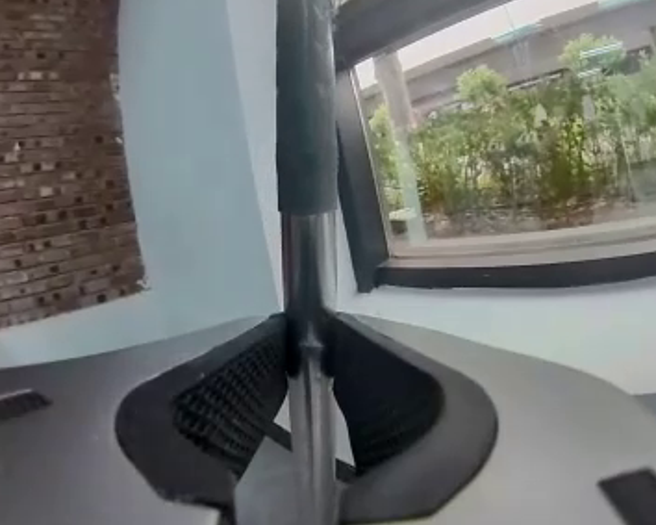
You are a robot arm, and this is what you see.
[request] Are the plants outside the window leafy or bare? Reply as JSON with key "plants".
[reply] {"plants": "leafy"}
[request] How much further away from here is pixel <99, 19> than pixel <297, 54>?
[reply] 30 inches
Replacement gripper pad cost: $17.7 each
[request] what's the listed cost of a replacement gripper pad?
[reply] A replacement gripper pad is listed at $17.7.
[request] closest to cam between the spot near <306, 323> and the dark grip near <302, 82>?
[reply] The dark grip
[request] Identify whichever of pixel <432, 115> and pixel <364, 336> lies farther from the camera.
[reply] Pixel <432, 115>
[request] For the log: distance between pixel <364, 336> and the dark grip near <302, 82>?
[reply] 4 inches
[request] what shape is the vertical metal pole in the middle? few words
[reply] long, straight cylinder
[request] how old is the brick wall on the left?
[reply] Can't tell the brick wall's age from a photo.
